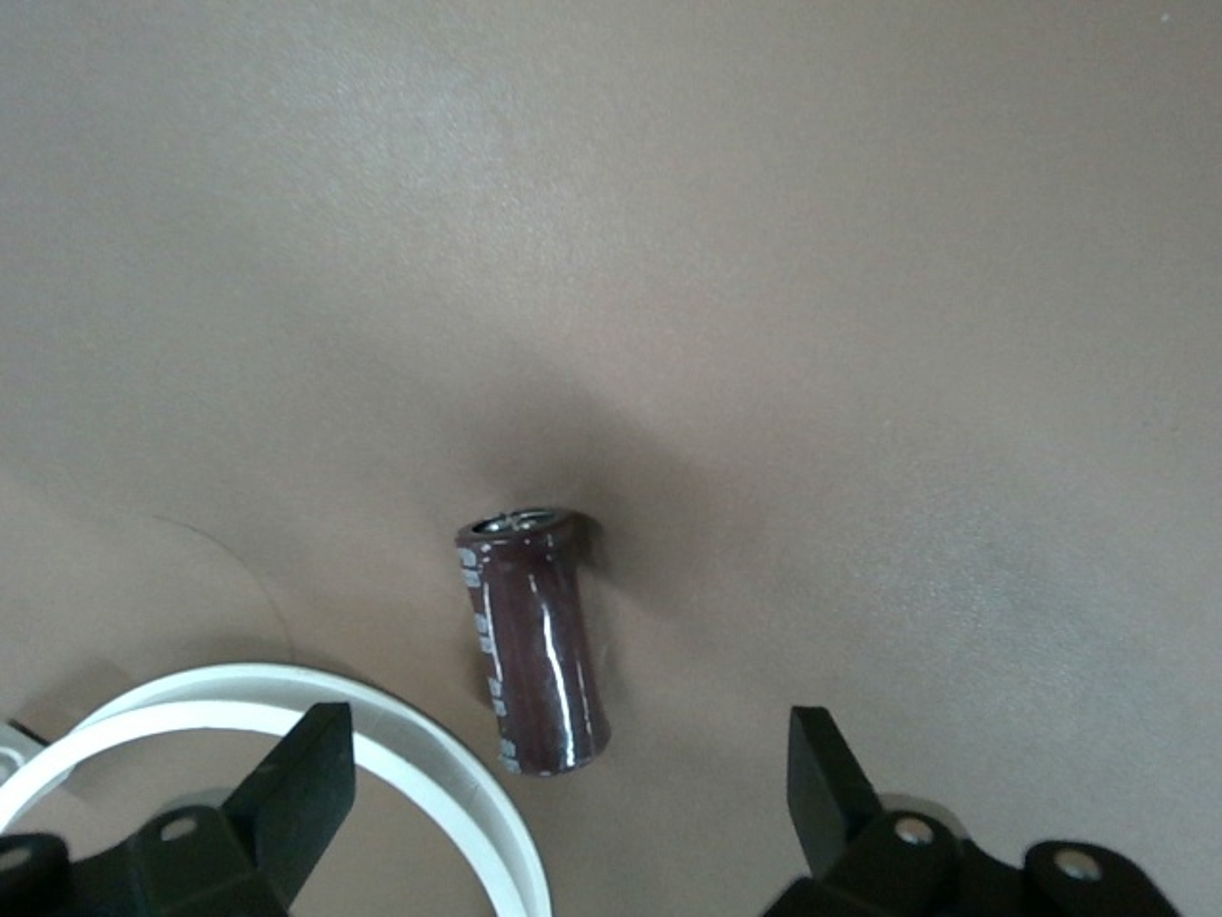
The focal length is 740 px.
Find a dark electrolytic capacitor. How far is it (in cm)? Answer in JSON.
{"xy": [520, 554], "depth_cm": 17.4}
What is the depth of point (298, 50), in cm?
18.1
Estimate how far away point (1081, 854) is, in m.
0.096
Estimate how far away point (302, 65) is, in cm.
18.2
